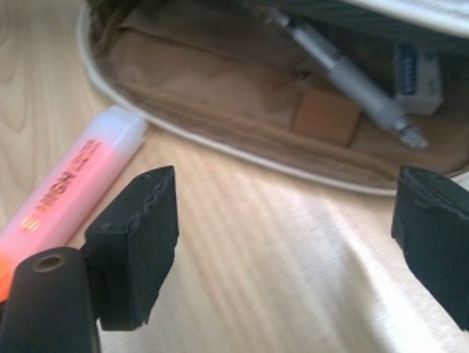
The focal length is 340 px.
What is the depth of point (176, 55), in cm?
18.3
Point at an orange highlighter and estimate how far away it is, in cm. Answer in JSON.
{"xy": [44, 224], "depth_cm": 13.6}
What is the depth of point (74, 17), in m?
0.218
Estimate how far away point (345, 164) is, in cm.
14.6
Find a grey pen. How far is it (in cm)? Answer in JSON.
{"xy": [345, 75], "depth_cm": 15.5}
